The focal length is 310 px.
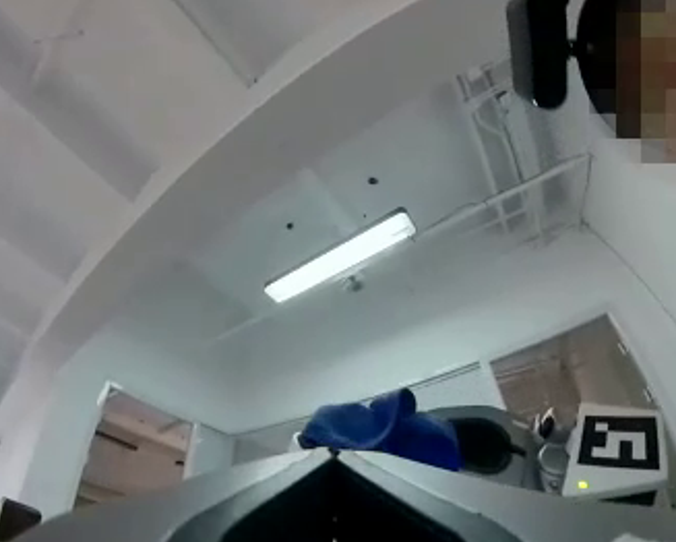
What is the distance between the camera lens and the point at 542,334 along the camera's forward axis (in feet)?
6.92

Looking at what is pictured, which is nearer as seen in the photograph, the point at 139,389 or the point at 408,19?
the point at 408,19

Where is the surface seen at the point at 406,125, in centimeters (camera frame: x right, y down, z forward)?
(53.0, -115.0, 233.7)

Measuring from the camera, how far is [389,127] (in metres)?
2.35

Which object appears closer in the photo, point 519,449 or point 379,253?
point 519,449

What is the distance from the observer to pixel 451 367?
7.646 ft

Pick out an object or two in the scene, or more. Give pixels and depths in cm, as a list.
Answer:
- cloth (387, 425): 18.1 cm

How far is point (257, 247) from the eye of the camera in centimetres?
307.9

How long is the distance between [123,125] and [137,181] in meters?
0.42

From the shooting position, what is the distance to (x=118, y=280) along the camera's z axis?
1.19 metres

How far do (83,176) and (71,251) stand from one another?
0.76 m

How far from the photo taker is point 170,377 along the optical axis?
2772mm

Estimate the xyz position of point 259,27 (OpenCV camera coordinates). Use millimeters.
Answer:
(-438, -1395, 1539)

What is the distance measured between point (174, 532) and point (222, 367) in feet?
11.97

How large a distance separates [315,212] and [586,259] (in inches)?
95.52

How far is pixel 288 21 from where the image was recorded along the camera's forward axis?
1515 mm

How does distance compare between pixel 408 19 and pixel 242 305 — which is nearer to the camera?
pixel 408 19

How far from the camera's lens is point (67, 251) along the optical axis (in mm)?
2203
